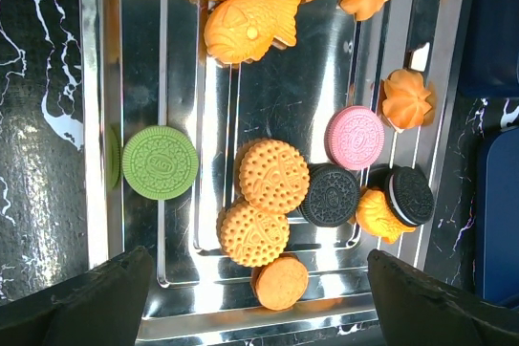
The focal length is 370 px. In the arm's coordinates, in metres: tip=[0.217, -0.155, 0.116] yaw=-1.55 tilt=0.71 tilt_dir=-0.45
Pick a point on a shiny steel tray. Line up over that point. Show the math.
Shiny steel tray: pixel (151, 75)
Spot straight below the gripper: (204, 197)
Error right in the image ≈ -0.029 m
Error up in the image ≈ 0.076 m
Image right, in the arm's axes = (cos(yaw), sin(yaw)) = (cos(-1.55), sin(-1.55)) = (0.021, -1.000)
Image up, in the arm's axes = (-sin(yaw), cos(yaw)) = (1.000, 0.021)
Move = error right · image right + error up · image up = -0.029 · (0.021, -1.000) + 0.076 · (1.000, 0.021) = (0.075, 0.031) m
Goal = tip + move = (0.217, -0.155) + (0.075, 0.031) = (0.292, -0.124) m
Distance to move = √(0.075² + 0.031²) = 0.081 m
Lined up to begin with (within 0.02 m)? 0.081 ≥ 0.02, so no
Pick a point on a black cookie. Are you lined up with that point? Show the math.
Black cookie: pixel (329, 204)
Spot straight below the gripper: (204, 197)
Error right in the image ≈ 0.085 m
Error up in the image ≈ -0.008 m
Image right, in the arm's axes = (cos(yaw), sin(yaw)) = (cos(-1.55), sin(-1.55)) = (0.021, -1.000)
Image up, in the arm's axes = (-sin(yaw), cos(yaw)) = (1.000, 0.021)
Move = error right · image right + error up · image up = 0.085 · (0.021, -1.000) + (-0.008) · (1.000, 0.021) = (-0.006, -0.085) m
Goal = tip + move = (0.217, -0.155) + (-0.006, -0.085) = (0.211, -0.240) m
Distance to move = √((-0.006)² + (-0.085)²) = 0.085 m
Lined up (within 0.02 m)? 0.085 ≥ 0.02, so no
